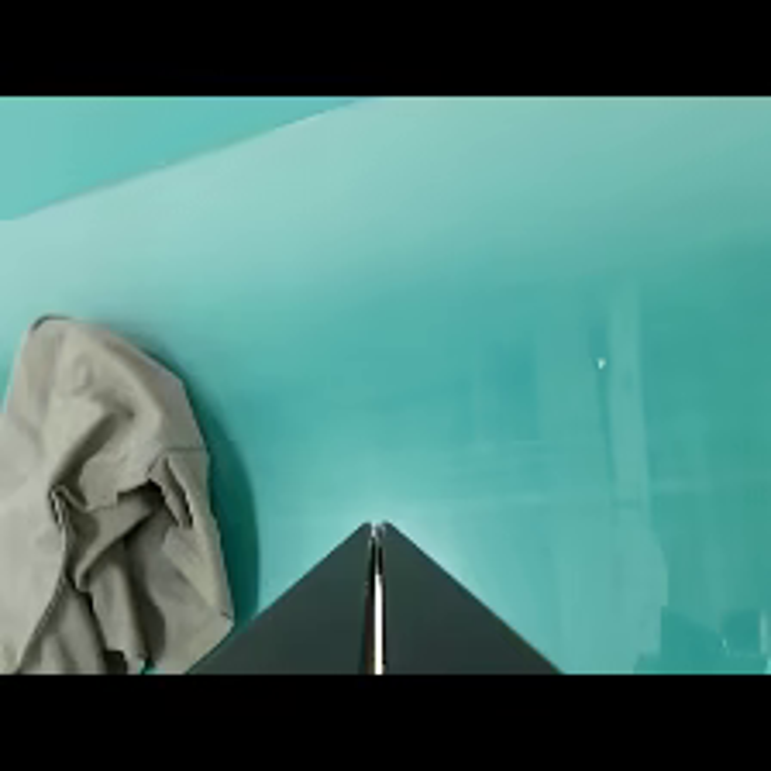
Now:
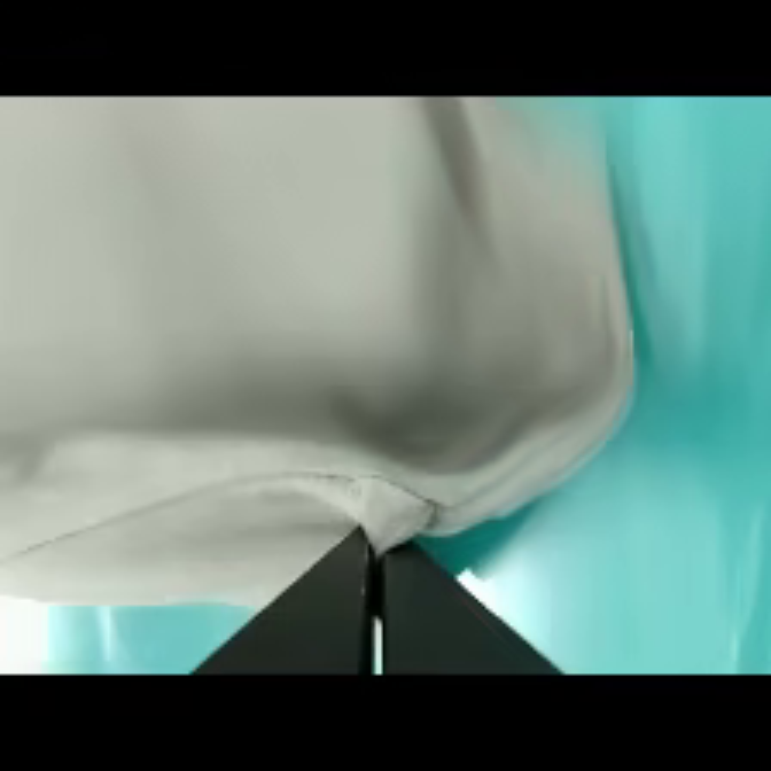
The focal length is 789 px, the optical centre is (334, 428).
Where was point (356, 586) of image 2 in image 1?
on the gripper
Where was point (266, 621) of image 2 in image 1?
on the gripper
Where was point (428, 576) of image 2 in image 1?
on the gripper
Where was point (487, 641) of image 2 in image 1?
on the gripper
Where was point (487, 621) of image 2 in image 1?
on the gripper
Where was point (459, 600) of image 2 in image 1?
on the gripper
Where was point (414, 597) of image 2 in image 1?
on the gripper
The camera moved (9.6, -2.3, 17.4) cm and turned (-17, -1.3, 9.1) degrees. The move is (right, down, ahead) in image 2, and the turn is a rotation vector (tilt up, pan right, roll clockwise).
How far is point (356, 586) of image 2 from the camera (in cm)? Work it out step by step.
Match in image 1: it moves with the camera, so can't triangulate
Depth by eye ≈ 13.3 cm
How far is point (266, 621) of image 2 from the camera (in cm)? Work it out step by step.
Match in image 1: it moves with the camera, so can't triangulate
Depth by eye ≈ 11.9 cm
